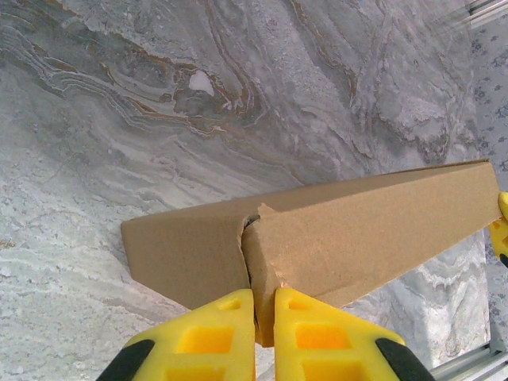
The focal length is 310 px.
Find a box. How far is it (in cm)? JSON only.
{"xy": [332, 241], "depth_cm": 10.9}
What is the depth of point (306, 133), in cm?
30.9
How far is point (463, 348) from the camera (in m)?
0.480
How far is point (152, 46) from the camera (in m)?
0.221
